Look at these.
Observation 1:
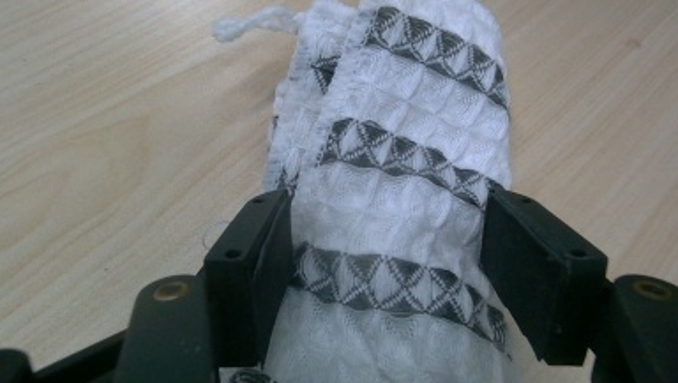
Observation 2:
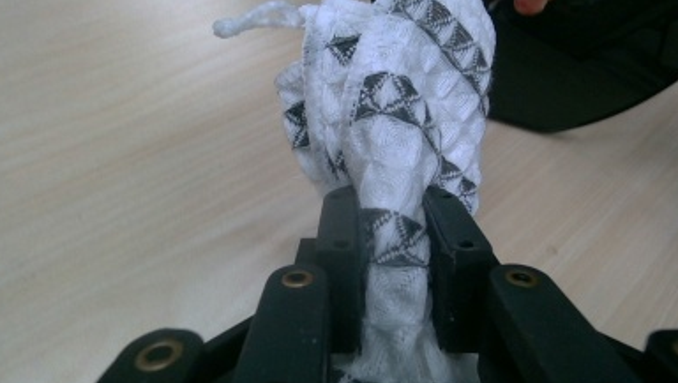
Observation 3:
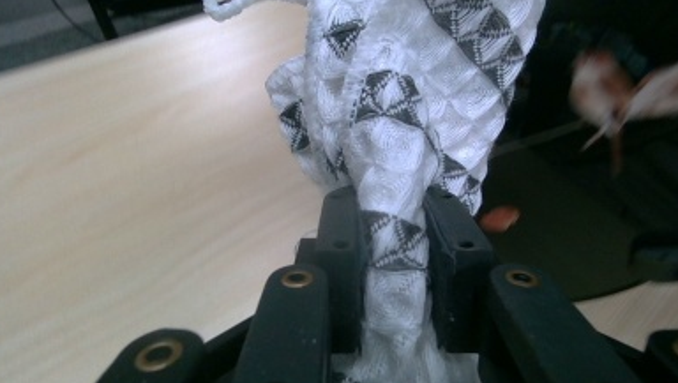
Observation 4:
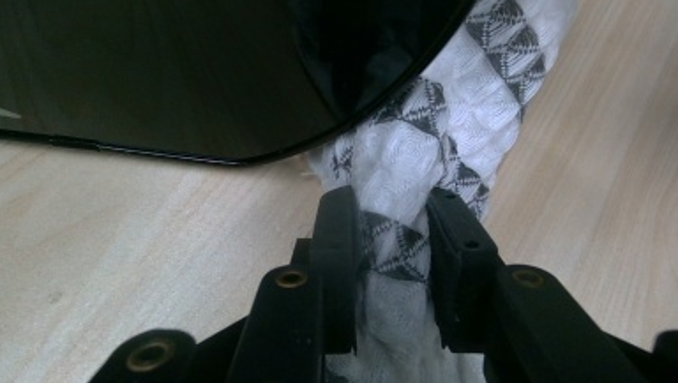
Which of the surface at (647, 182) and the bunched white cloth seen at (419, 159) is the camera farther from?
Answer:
The surface at (647, 182).
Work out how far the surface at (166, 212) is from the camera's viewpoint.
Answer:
About 119 millimeters.
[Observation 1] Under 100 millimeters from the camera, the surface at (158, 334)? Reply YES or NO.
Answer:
YES.
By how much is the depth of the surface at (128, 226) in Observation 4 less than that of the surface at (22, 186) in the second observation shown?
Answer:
73 millimeters.
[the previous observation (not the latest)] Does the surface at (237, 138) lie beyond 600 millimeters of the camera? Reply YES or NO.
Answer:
NO.
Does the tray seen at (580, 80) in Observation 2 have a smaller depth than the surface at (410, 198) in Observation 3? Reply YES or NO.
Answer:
NO.
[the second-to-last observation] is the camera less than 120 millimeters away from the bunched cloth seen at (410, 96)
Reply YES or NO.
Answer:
YES.
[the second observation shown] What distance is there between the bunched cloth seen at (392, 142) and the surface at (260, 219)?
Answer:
About 128 millimeters.
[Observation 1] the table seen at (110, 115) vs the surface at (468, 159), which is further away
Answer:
The table seen at (110, 115).
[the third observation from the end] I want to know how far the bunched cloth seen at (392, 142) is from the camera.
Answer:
About 85 millimeters.
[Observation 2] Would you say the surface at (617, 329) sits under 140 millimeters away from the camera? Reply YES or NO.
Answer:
NO.
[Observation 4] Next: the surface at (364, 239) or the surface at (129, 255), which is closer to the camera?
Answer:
The surface at (364, 239).
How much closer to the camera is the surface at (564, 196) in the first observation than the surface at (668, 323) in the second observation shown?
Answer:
69 millimeters.
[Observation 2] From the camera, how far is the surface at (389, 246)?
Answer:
About 83 millimeters.
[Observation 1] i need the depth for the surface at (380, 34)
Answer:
About 113 millimeters.
